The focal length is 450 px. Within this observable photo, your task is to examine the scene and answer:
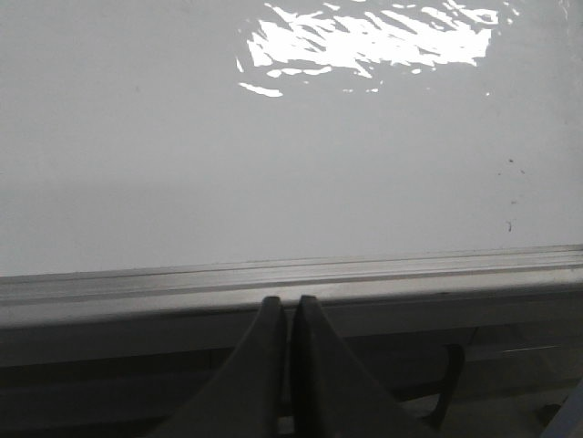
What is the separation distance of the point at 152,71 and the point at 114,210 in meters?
0.06

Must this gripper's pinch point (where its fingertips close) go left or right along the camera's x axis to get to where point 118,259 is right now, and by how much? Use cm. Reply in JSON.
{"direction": "left", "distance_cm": 6.7}

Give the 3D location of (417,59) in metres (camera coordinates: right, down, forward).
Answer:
(0.058, -0.065, 0.207)

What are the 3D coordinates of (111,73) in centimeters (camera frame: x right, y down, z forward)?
(-7.3, -5.2, 18.4)

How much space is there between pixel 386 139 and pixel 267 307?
118 millimetres

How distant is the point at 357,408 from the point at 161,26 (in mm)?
173

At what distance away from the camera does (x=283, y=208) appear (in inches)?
7.35

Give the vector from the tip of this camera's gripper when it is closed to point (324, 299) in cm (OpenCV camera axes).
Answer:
(1.3, 0.6, 6.0)

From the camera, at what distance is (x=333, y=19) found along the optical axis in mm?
204

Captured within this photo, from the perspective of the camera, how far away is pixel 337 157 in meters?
0.19

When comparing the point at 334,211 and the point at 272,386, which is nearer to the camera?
the point at 272,386

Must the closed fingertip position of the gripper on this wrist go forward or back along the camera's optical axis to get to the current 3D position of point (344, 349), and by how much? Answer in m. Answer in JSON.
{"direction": "back", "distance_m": 0.030}

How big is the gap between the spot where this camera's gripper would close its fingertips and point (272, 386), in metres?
0.04

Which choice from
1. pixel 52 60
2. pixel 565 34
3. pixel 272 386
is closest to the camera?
pixel 272 386

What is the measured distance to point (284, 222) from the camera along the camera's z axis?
0.610 ft

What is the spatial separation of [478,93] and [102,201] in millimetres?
171

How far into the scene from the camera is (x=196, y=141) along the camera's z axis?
18.6 cm

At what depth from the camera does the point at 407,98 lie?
0.667 feet

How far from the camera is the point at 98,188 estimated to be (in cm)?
17.8

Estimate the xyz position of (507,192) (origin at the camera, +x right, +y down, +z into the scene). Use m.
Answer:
(0.096, -0.004, 0.202)

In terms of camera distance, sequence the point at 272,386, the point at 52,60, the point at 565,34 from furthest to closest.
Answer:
1. the point at 565,34
2. the point at 52,60
3. the point at 272,386

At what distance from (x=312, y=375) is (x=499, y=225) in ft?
0.49

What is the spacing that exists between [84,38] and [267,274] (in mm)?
121

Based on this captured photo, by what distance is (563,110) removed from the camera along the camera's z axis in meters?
0.21

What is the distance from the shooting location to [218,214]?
183 mm

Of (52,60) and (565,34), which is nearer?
(52,60)
